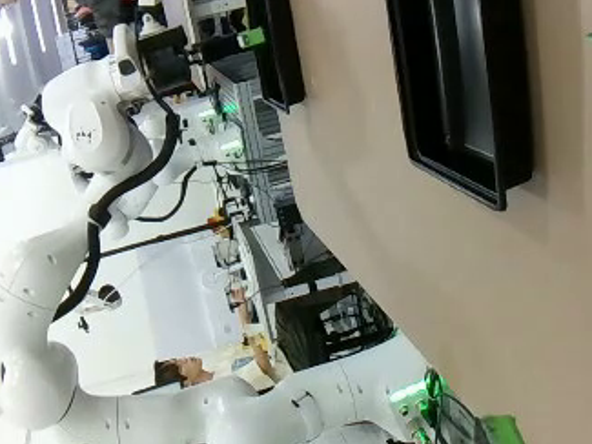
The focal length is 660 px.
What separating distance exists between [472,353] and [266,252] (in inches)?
103.85

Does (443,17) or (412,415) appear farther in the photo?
(412,415)

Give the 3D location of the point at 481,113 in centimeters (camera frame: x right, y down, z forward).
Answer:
(12.2, -7.3, 42.2)

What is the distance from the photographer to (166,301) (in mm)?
2820

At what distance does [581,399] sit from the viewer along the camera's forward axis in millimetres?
373

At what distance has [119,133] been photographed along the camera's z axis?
94.3cm

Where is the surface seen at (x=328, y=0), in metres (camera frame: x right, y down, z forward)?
(0.033, -0.236, 0.677)

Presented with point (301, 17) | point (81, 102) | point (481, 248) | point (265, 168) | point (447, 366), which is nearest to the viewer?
point (481, 248)

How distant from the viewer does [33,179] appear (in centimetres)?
410.4

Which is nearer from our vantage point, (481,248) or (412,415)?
(481,248)

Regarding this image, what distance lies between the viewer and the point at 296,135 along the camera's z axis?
3.286 ft

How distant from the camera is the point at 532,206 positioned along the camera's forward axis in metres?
0.39

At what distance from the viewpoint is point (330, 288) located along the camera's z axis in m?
2.94

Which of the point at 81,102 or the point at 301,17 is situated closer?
the point at 301,17

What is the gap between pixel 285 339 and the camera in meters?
3.09

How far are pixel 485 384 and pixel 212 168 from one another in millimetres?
2634

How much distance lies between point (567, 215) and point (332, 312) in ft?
10.03

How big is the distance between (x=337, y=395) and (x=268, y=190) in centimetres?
171.2

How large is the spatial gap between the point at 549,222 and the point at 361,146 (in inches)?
13.51

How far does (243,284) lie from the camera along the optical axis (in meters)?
2.76

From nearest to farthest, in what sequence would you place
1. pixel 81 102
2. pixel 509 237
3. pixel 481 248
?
pixel 509 237 → pixel 481 248 → pixel 81 102

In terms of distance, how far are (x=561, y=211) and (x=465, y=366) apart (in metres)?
0.24

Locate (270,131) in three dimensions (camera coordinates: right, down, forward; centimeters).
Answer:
(-10.2, -35.8, 260.2)
